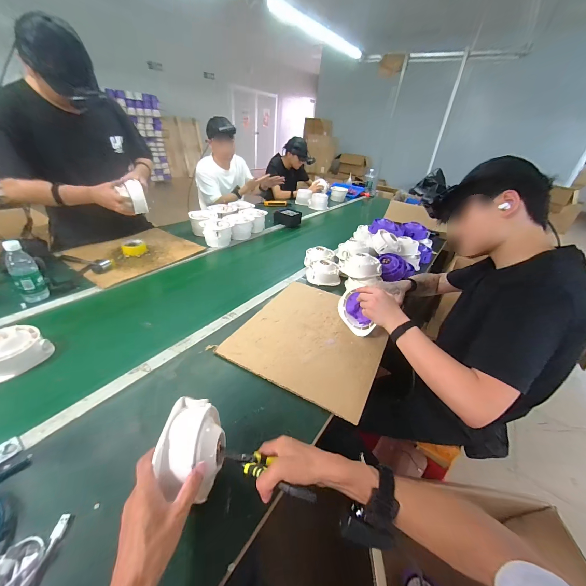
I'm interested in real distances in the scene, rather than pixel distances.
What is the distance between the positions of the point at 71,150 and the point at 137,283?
0.609m

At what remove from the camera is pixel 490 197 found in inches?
24.82

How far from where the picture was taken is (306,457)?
0.371 m

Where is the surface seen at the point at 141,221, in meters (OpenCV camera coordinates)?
(-0.722, -0.342, 1.258)

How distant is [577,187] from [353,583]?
273.4cm

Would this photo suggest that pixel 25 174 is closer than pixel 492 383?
No

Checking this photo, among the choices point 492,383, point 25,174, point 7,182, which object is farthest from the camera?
point 25,174

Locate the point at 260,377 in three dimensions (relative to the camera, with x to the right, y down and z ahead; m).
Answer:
(-0.077, 0.198, 0.618)

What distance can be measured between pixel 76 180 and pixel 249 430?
116.9 cm

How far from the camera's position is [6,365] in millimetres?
561

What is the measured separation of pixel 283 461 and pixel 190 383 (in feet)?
1.026

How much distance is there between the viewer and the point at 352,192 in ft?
6.718

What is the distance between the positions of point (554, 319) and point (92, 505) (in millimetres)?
809

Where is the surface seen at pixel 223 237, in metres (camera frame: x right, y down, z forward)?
(-0.311, -0.249, 1.182)

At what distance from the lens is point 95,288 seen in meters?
0.844

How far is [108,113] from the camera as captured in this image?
1020 millimetres

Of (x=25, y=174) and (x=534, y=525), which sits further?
(x=25, y=174)

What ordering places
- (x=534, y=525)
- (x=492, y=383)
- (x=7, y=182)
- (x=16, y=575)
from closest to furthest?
1. (x=16, y=575)
2. (x=492, y=383)
3. (x=534, y=525)
4. (x=7, y=182)

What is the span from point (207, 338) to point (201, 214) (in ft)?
2.461

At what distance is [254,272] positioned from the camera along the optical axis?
3.748ft

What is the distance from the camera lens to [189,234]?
125.8 centimetres

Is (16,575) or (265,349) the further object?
(265,349)

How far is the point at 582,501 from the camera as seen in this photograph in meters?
1.088
